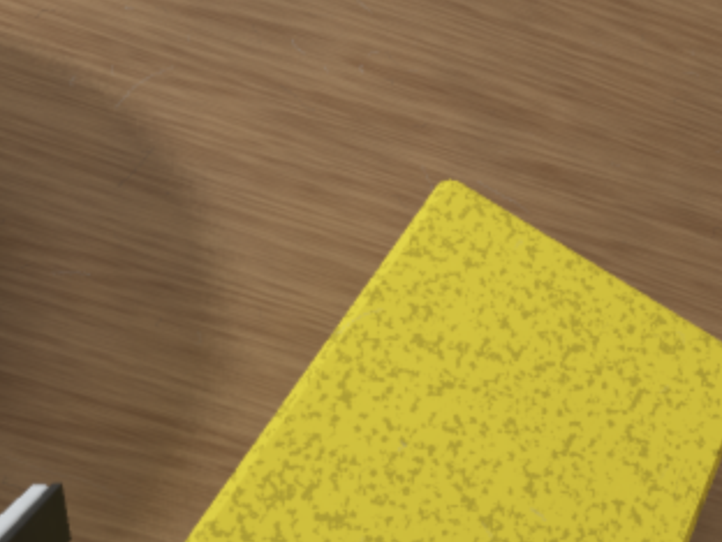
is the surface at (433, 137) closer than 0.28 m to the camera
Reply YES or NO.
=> YES
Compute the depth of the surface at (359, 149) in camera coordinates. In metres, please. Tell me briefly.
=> About 0.190 m from the camera.
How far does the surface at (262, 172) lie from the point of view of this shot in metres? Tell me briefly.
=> 0.183 m or so.
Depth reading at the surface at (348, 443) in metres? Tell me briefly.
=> Looks like 0.114 m.
